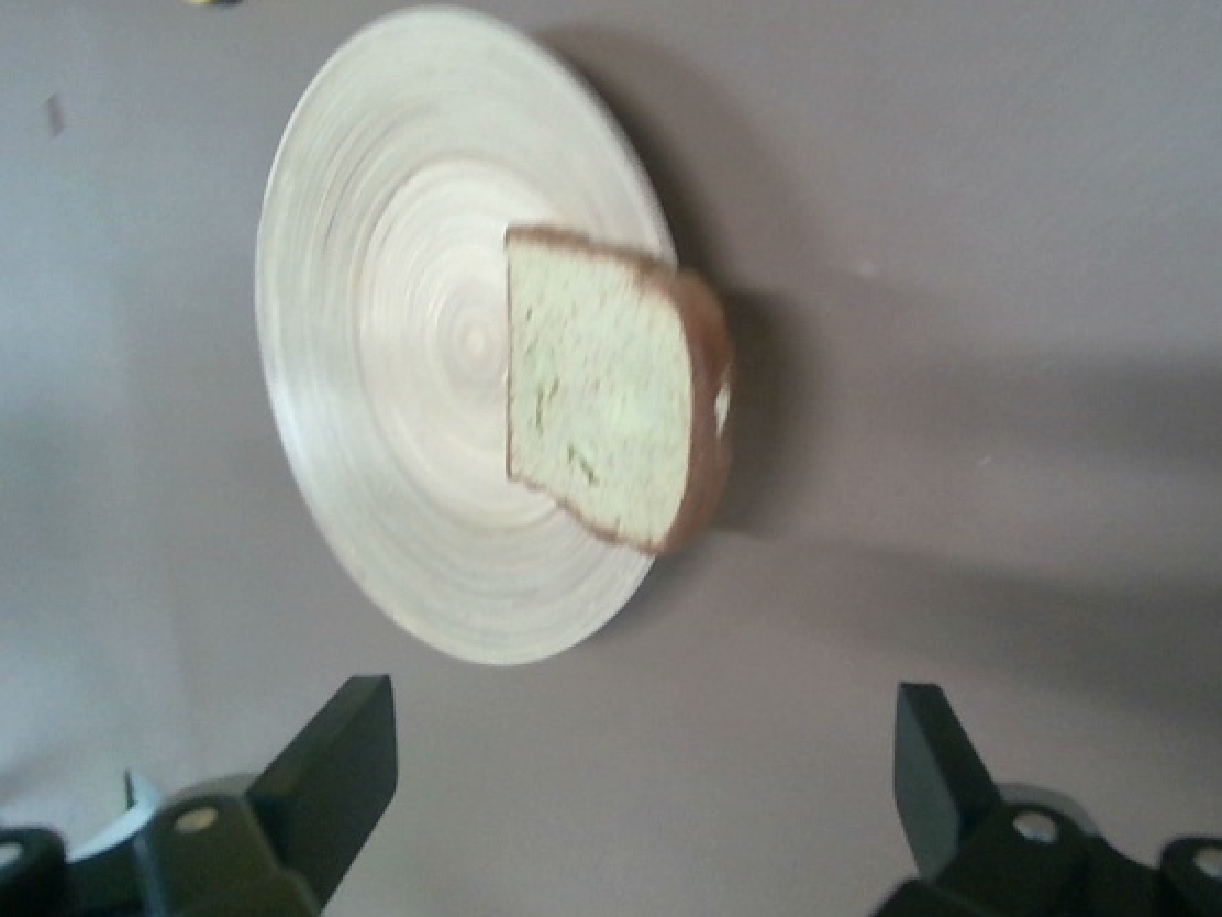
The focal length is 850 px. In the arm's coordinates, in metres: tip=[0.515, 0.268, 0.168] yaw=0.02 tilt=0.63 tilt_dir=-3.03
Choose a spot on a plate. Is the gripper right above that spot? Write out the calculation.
Plate: at (396, 304)
Spot straight below the gripper: (956, 493)
Offset right in the image ≈ -0.291 m
Offset up in the image ≈ 0.060 m
Image right, in the arm's axes = (cos(yaw), sin(yaw)) = (cos(0.02), sin(0.02)) = (1.000, 0.020)
Image up, in the arm's axes = (-sin(yaw), cos(yaw)) = (-0.020, 1.000)
Move = offset right × image right + offset up × image up = -0.291 × (1.000, 0.020) + 0.060 × (-0.020, 1.000) = (-0.292, 0.054) m
New position = tip + move = (0.515, 0.268) + (-0.292, 0.054) = (0.223, 0.322) m
Length of the move = √((-0.292)² + 0.054²) = 0.297 m
Lined up (within 0.02 m)? 0.297 ≥ 0.02, so no
